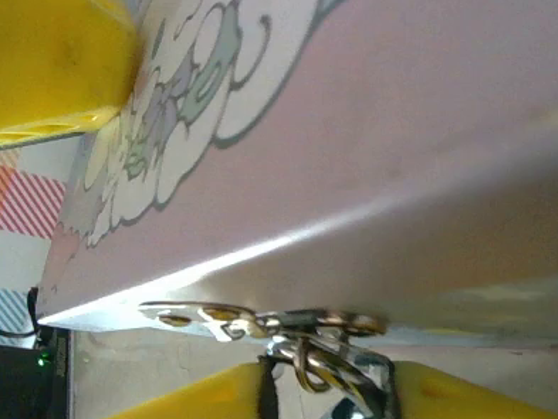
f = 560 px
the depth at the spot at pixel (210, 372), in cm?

Looks like 22.4 centimetres.

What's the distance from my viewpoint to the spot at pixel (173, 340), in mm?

The spot at pixel (173, 340) sits about 269 millimetres away.

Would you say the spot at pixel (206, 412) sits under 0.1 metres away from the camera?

yes

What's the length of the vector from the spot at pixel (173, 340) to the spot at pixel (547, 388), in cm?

About 19.9 centimetres apart.

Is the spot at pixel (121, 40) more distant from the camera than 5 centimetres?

yes

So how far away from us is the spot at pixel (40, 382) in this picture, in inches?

Around 17.9 inches.

